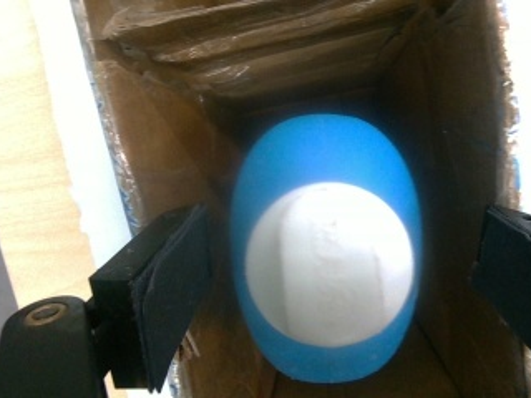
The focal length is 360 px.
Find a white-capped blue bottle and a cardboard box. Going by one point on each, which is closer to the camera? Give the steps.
White-capped blue bottle: pixel (327, 223), depth ≈ 6.1 cm
Cardboard box: pixel (422, 83), depth ≈ 13.8 cm
Comparison: 6.1 < 13.8
Answer: white-capped blue bottle
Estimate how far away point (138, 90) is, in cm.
10.8
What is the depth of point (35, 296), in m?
0.286
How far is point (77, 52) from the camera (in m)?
0.256
